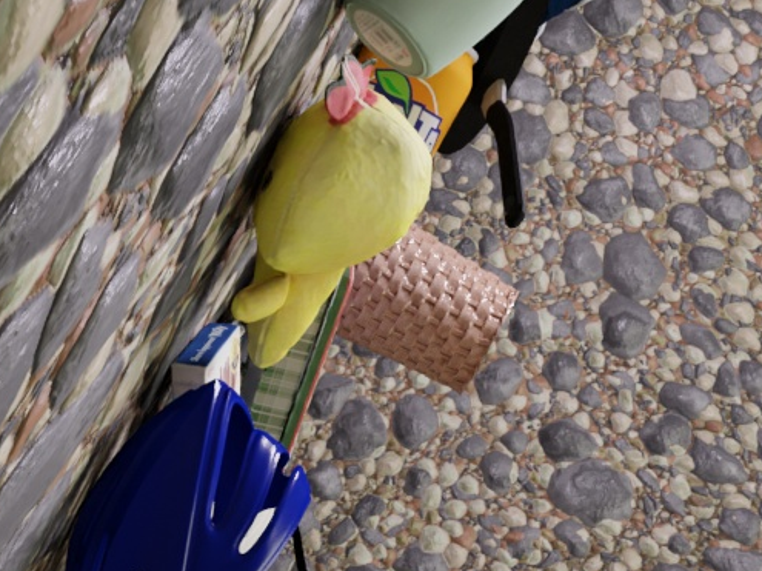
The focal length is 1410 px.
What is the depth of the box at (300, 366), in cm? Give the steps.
Edge pixels: (351, 269), (285, 447)
Physical size ≈ 14.9 cm
Apparent size = sqrt((351 - 285)^2 + (447 - 269)^2) = 190 px
Depth = focal length * physical size / apparent size = 1410 * 14.9 / 190 = 110.6 cm
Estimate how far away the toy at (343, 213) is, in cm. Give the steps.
Edge pixels: (406, 116), (230, 312)
Physical size ≈ 15.9 cm
Apparent size = sqrt((406 - 230)^2 + (312 - 116)^2) = 263 px
Depth = focal length * physical size / apparent size = 1410 * 15.9 / 263 = 85.2 cm
